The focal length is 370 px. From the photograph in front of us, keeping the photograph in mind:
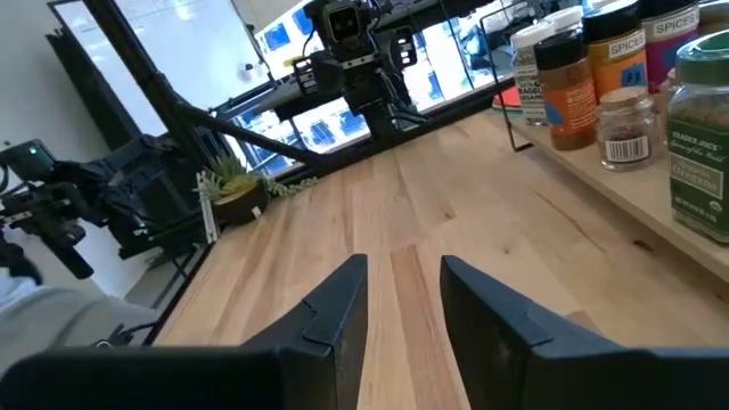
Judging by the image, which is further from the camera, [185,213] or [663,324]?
[185,213]

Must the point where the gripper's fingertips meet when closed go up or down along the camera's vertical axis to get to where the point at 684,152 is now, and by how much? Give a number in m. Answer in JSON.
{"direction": "up", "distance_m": 0.049}

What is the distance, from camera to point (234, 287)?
0.50m

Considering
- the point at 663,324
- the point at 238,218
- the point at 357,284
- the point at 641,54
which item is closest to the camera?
the point at 357,284

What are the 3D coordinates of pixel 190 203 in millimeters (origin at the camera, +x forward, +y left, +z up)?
(863, 425, 7)

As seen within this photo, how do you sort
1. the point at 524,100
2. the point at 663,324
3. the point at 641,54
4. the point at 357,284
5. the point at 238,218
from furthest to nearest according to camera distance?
the point at 238,218 > the point at 524,100 > the point at 641,54 > the point at 663,324 > the point at 357,284

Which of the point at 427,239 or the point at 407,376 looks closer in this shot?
the point at 407,376

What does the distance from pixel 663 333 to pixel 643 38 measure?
24.7 centimetres

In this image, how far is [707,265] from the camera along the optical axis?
0.691 feet

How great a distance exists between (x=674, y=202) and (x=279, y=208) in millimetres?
586

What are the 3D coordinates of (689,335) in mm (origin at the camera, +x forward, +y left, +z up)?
(218, -191, -77)

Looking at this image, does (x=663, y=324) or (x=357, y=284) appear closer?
(x=357, y=284)

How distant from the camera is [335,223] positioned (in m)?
0.54

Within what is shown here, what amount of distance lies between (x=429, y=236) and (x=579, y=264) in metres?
0.16

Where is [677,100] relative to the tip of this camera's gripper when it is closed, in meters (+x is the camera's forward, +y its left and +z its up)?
(0.091, -0.158, 0.077)

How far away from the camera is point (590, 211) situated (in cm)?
34.6

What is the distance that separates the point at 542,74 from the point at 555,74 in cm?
1.3

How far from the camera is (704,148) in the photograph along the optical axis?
7.51 inches

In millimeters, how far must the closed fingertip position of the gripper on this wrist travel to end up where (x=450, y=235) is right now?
303

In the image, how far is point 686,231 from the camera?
22.7 cm

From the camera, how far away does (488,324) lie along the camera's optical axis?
0.07m

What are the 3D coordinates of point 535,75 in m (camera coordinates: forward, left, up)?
(0.406, -0.183, 0.145)

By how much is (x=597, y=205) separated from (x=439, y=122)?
0.42 m

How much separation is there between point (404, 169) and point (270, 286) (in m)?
0.29

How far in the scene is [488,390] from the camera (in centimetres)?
7.3

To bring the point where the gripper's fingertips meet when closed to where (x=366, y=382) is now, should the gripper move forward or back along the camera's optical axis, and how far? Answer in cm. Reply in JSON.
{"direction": "forward", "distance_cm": 17.3}

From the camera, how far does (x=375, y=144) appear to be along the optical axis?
73.8 cm
